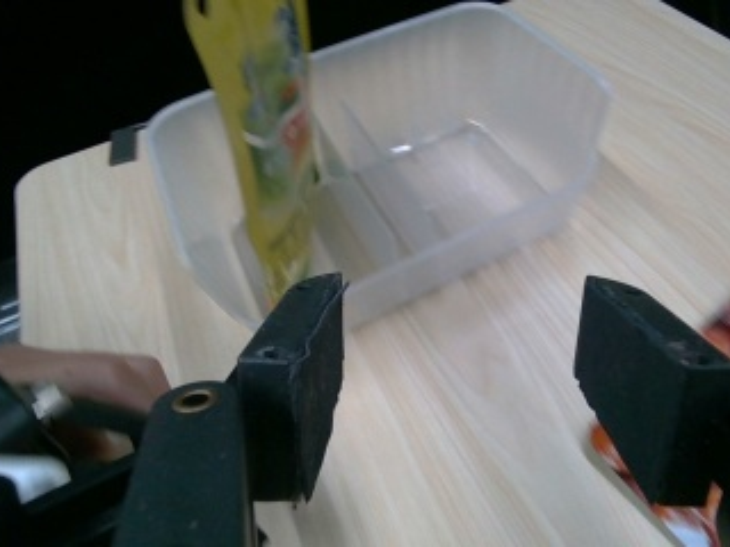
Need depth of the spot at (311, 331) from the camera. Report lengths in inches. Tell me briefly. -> Seen from the camera, the spot at (311, 331) lies at a depth of 3.1 inches.
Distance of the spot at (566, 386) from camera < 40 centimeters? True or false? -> true
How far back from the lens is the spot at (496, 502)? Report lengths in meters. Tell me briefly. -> The spot at (496, 502) has a depth from the camera of 0.231 meters.
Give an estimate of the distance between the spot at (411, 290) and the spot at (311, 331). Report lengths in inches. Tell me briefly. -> The distance separating the spot at (411, 290) and the spot at (311, 331) is roughly 8.4 inches.
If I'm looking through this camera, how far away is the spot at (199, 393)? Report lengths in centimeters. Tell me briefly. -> The spot at (199, 393) has a depth from the camera of 7.1 centimeters.
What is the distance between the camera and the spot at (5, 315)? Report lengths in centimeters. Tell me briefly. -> Relative to the camera, the spot at (5, 315) sits at a depth of 120.3 centimeters.
